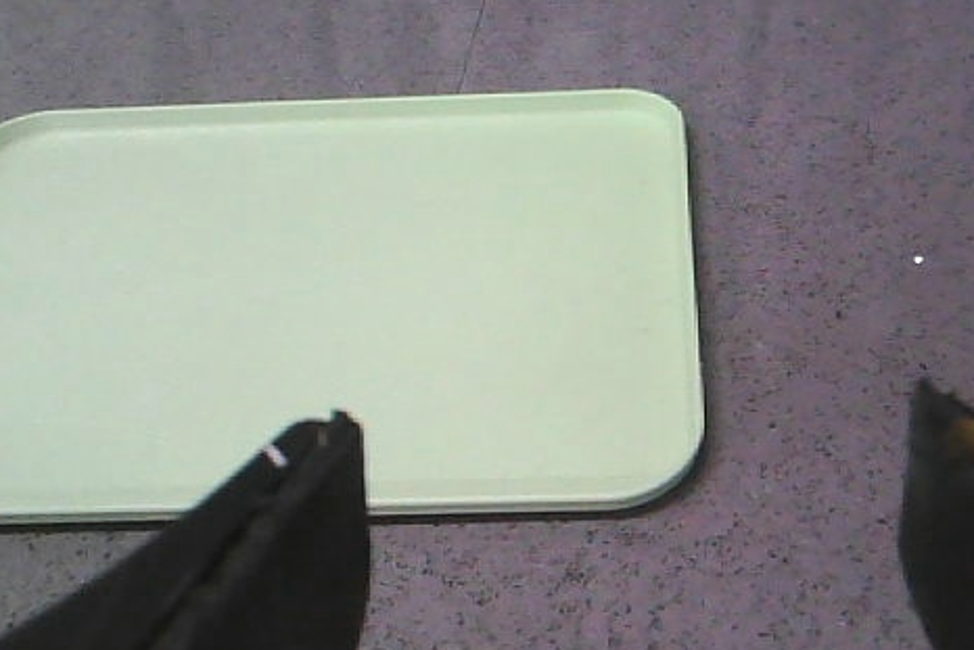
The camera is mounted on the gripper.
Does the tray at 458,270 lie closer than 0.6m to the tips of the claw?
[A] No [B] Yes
B
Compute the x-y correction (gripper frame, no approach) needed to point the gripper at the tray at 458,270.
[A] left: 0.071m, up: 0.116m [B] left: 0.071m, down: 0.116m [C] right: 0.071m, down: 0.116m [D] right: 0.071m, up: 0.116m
B
